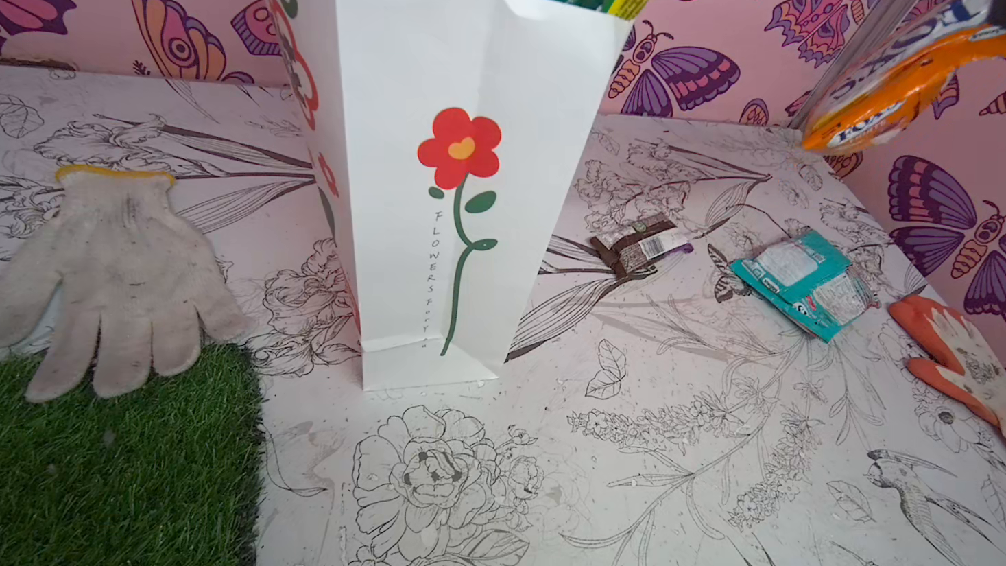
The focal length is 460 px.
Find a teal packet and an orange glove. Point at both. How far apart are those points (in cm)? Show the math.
Teal packet: pixel (799, 276), depth ≈ 53.7 cm
Orange glove: pixel (968, 373), depth ≈ 54.6 cm
Offset in the image plane ≈ 23.2 cm
Depth offset = 54.6 - 53.7 = 0.9 cm
Distance = √(offset in the image plane² + depth offset²) = √(23.2² + 0.9²) = 23.2 cm
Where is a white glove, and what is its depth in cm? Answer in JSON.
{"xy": [132, 264], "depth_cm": 35.6}
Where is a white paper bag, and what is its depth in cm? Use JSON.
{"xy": [447, 75], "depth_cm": 19.1}
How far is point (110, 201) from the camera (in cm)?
37.4
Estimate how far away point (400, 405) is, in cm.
36.2
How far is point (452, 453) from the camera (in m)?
0.35
